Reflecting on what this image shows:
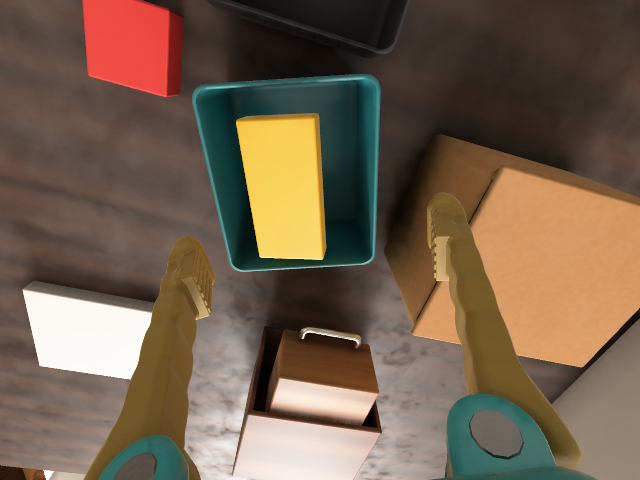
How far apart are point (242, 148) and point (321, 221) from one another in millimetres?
70

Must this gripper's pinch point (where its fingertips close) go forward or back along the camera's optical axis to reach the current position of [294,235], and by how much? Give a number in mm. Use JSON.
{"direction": "forward", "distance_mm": 44}

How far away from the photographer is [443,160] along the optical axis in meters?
0.255

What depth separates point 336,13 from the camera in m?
0.246

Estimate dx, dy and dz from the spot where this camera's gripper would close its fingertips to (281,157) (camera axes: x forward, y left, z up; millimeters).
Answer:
(18, 22, 52)

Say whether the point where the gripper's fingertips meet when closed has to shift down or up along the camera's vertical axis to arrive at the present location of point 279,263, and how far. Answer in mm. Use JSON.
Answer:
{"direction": "down", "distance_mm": 20}

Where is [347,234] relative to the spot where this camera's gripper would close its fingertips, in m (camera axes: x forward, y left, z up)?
(0.122, -0.029, 0.005)

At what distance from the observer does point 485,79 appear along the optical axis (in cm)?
27.3

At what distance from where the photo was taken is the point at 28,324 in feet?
1.293

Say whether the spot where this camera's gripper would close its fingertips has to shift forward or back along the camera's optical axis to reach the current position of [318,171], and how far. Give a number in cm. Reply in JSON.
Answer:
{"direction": "forward", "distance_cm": 2.1}

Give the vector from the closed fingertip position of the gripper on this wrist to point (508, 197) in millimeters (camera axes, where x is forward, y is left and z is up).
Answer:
(13, -119, 26)

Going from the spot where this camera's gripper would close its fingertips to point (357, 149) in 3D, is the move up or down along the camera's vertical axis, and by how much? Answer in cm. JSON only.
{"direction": "up", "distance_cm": 8.6}

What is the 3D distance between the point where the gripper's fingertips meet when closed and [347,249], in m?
0.101

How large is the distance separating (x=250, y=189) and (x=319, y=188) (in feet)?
0.155

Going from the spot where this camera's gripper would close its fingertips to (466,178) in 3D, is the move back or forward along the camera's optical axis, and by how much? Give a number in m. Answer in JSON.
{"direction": "forward", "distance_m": 0.040}

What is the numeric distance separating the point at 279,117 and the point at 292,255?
0.096 meters

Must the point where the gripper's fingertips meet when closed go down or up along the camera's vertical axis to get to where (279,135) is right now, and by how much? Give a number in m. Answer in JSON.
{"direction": "up", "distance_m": 0.064}

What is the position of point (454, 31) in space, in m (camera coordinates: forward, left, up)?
(0.255, -0.112, 0.173)

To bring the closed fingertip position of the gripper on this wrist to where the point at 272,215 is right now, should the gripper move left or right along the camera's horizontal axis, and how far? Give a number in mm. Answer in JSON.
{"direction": "left", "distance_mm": 31}

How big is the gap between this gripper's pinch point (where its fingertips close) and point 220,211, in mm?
92
